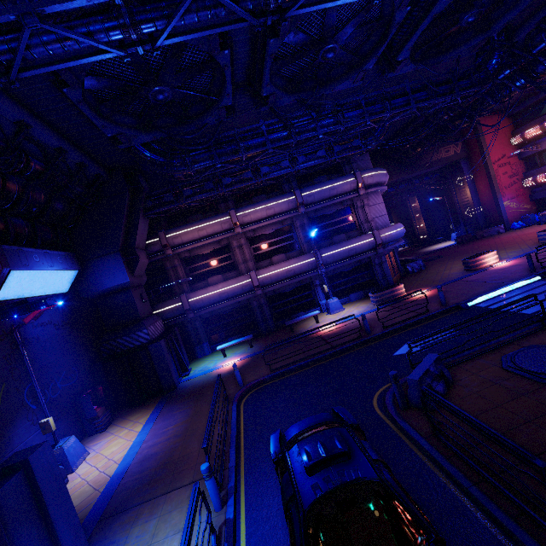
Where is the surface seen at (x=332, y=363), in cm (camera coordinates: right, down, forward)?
(269, 408, 1238)

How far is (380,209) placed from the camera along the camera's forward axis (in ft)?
72.5

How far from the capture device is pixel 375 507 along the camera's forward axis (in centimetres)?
373

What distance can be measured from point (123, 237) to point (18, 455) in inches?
462

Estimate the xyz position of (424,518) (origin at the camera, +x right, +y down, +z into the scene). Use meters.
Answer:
(2.09, 3.38, 3.76)

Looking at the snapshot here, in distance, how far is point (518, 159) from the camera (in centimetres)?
2978

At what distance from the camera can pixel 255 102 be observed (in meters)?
11.8

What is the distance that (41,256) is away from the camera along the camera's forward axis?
12.2m

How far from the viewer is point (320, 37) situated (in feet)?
31.6

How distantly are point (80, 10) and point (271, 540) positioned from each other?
1020cm

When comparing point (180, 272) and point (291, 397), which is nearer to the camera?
point (291, 397)

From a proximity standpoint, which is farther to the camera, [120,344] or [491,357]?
[120,344]

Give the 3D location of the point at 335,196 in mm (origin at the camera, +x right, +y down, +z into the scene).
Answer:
(4748, -5782, 20672)

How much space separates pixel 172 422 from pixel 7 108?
12.3 meters

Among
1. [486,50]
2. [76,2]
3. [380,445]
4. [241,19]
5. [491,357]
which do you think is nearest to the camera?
[76,2]

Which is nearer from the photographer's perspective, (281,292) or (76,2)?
(76,2)

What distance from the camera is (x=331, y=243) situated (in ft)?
69.7

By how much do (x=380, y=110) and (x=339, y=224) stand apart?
922 cm

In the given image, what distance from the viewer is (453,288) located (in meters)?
16.5

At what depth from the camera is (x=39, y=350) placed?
11.8 metres

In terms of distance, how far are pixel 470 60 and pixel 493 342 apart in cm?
1726

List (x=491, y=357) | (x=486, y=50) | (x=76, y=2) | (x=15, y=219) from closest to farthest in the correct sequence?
1. (x=76, y=2)
2. (x=491, y=357)
3. (x=15, y=219)
4. (x=486, y=50)

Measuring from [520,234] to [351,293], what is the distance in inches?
727
